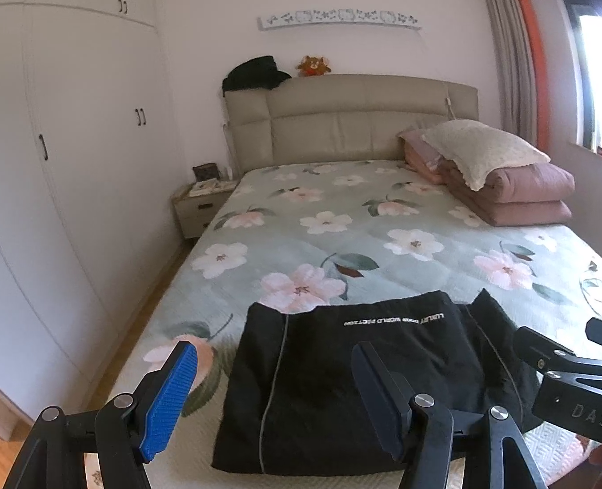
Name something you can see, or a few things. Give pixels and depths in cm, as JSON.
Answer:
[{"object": "cream pillow", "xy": [484, 146], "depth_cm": 90.6}, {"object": "black garment", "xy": [323, 390], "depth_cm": 32.1}, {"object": "floral bed", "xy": [327, 244], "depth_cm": 82.4}, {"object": "headboard", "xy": [349, 124], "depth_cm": 165.9}, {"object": "nightstand", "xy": [202, 204], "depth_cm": 178.4}]

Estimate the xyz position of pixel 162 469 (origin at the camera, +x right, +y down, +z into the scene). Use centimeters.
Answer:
(-20.6, 34.1, 27.0)

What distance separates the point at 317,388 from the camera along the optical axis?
0.328 meters

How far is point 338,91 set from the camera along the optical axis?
1.596 metres

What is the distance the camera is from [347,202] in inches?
44.11

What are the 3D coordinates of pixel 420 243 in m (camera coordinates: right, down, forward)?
(0.368, -0.008, 0.783)

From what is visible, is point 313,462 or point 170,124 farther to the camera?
point 170,124

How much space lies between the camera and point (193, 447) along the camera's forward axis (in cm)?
31.3

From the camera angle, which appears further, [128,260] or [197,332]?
[128,260]

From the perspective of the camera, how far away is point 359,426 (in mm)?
271

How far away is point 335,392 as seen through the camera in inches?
12.41

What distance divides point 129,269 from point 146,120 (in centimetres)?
99.3

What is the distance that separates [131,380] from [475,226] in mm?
1135

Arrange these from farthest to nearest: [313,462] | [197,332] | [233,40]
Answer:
1. [233,40]
2. [197,332]
3. [313,462]

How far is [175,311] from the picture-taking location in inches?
24.00

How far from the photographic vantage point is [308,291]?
2.092ft

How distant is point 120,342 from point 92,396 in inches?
14.10

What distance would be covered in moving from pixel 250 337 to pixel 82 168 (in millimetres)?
1229
